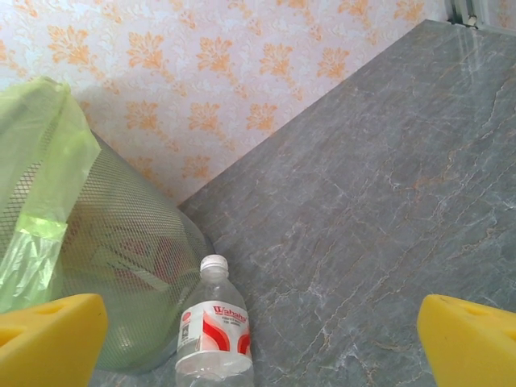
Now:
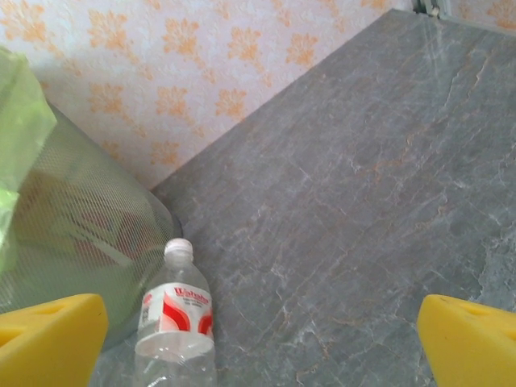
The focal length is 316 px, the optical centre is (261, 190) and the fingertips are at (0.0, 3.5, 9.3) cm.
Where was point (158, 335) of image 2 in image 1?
[198, 354]
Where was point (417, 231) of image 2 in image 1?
[464, 254]
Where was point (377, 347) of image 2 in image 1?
[426, 376]
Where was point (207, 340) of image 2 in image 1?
[246, 359]
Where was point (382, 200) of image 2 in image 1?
[424, 219]
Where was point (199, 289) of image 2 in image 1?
[237, 307]
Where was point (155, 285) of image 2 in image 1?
[192, 303]
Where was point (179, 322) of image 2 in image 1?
[219, 341]
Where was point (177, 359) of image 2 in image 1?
[218, 379]
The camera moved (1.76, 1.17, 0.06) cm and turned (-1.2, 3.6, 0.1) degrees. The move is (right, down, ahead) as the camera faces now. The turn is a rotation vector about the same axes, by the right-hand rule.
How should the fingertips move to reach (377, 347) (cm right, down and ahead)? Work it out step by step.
Same point in image 1: (426, 376)
Lens distortion: small
Without the rotation = (426, 376) rotated by (1.2, -3.6, -0.1) degrees = (400, 362)
Disparity in x = 400 - 377 = 23 px
Pixels from centre = 400 - 261 = 139 px
Depth = (focal length · move right - pixels from centre · move ahead) / disparity = (316 · 1.76 - 139 · 0.06) / 23 = (556.16 - 8.34) / 23 = 547.82 / 23 = 23.8 cm
Right of the camera ≈ 8.9 cm
Down from the camera ≈ 11.9 cm
Offset = (right, down, depth) - fingertips = (8.9, 11.9, 23.8) - (0.0, 3.5, 9.3) = (8.9, 8.4, 14.5) cm
Between the fingers? no
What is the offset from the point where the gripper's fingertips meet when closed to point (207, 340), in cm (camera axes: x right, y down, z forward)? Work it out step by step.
Same point in image 1: (246, 359)
Lens distortion: small
Without the rotation = (246, 359) rotated by (1.2, -3.6, -0.1) degrees = (227, 351)
Disparity in x = 227 - 207 = 20 px
Pixels from centre = 227 - 261 = -34 px
Depth = (focal length · move right - pixels from centre · move ahead) / disparity = (316 · 1.76 - (-34) · 0.06) / 20 = (556.16 - (-2.04)) / 20 = 558.2 / 20 = 27.9 cm
Right of the camera = (x - centre x) · depth / focal length = (207 - 261) · 27.9 / 316 = -4.8 cm
Down from the camera = (y - centre y) · depth / focal length = (340 - 190) · 27.9 / 316 = 13.2 cm
Offset = (right, down, depth) - fingertips = (-4.8, 13.2, 27.9) - (0.0, 3.5, 9.3) = (-4.8, 9.7, 18.6) cm
Between the fingers? no
